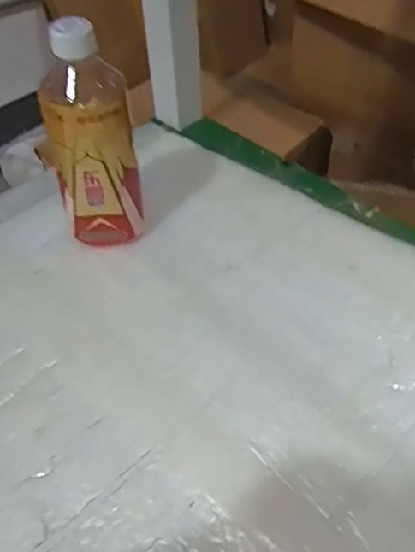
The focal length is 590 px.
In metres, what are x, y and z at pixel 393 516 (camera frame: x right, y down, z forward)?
(0.112, 0.145, 0.356)

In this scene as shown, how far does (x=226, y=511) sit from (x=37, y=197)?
0.359 m

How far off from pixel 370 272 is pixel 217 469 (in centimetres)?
21.7

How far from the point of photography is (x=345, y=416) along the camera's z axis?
408mm

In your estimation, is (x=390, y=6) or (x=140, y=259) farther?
(x=390, y=6)

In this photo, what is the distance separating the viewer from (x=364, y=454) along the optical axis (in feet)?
1.271

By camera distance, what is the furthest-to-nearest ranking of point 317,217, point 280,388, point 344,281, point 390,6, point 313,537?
point 390,6, point 317,217, point 344,281, point 280,388, point 313,537

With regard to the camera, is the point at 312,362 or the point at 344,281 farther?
the point at 344,281

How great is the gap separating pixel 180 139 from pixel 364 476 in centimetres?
40.9

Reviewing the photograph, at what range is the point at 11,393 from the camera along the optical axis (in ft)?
1.382

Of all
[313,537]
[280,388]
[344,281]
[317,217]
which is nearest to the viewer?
[313,537]

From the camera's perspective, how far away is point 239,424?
40.2cm

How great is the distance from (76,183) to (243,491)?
264 mm

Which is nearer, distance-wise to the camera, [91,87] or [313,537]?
[313,537]

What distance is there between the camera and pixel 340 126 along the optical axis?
162.2 centimetres

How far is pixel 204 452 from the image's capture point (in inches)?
15.36

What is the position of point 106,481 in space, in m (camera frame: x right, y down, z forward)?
(-0.064, 0.131, 0.378)

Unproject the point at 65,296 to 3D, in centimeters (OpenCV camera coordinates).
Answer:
(-11.7, 1.7, 48.8)

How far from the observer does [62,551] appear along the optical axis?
351 mm

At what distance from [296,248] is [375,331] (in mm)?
106

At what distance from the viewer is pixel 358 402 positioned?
1.356 feet

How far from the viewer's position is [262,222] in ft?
1.756

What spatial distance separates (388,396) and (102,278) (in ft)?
0.799
